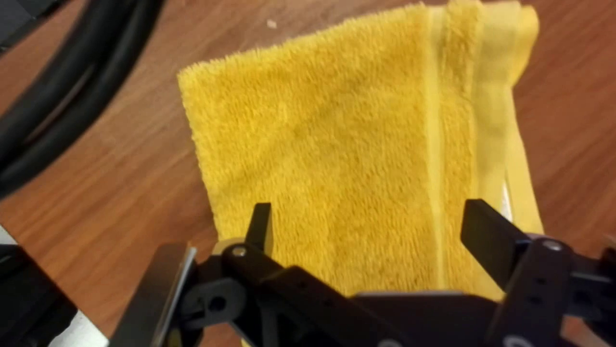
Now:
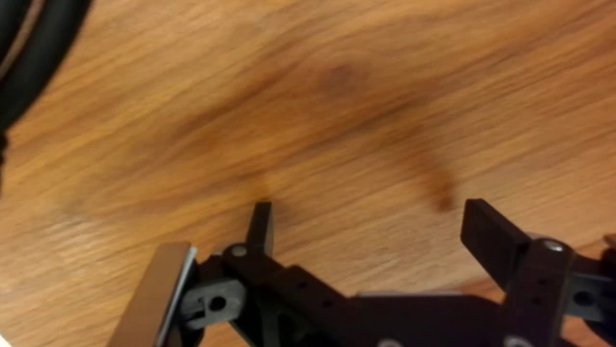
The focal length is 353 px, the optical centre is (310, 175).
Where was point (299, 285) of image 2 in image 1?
on the gripper
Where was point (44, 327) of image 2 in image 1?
hidden
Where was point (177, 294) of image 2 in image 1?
on the gripper
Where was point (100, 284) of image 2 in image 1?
hidden
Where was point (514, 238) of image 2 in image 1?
on the gripper
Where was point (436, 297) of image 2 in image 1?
on the gripper
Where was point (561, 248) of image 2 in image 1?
on the gripper
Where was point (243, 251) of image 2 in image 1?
on the gripper
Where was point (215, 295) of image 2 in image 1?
on the gripper
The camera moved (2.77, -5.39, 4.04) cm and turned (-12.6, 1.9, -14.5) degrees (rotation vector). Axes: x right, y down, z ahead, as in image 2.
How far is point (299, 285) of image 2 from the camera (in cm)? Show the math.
Match in image 1: it moves with the camera, so can't triangulate
Depth ≈ 9.0 cm
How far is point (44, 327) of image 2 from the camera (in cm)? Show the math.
Match in image 1: hidden, so can't triangulate
Depth ≈ 17.1 cm
